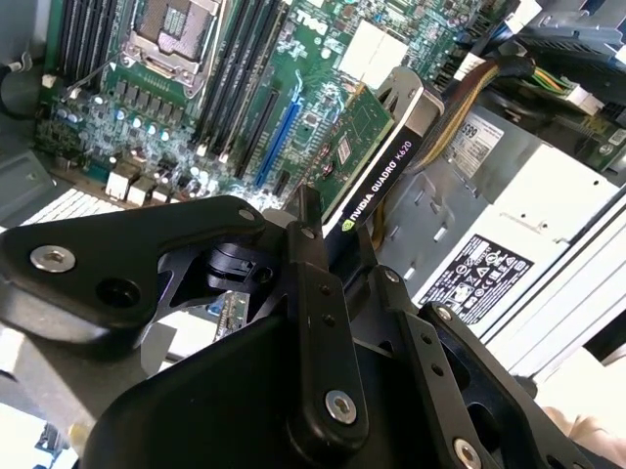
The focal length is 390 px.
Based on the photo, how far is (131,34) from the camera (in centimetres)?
31.4

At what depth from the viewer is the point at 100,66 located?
32.6cm

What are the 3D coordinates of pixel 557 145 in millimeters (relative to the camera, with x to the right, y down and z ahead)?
(177, -64, 277)

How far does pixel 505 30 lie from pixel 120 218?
0.969 feet

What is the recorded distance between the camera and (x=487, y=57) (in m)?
0.287

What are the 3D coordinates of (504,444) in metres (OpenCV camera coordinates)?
(0.043, 0.047, 0.086)

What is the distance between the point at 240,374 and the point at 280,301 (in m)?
0.031

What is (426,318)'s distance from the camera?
0.116 meters

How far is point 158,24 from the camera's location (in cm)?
31.2

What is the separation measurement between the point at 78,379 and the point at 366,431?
0.047 m

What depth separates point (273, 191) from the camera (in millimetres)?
381

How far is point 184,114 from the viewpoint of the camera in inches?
13.74

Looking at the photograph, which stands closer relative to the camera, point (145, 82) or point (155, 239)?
point (155, 239)

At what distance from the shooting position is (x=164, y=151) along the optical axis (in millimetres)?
366

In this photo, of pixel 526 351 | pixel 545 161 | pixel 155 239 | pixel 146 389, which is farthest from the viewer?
pixel 526 351

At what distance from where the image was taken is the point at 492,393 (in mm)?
95

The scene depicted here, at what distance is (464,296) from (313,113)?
20.1 cm

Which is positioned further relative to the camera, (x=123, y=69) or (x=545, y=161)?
(x=123, y=69)

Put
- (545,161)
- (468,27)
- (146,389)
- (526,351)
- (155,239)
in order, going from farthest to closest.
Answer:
(526,351) → (468,27) → (545,161) → (155,239) → (146,389)

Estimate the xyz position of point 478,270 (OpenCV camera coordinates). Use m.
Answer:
(0.112, 0.025, 0.259)

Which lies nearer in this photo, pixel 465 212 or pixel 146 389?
pixel 146 389

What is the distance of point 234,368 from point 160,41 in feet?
1.079

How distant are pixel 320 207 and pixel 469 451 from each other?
0.086m
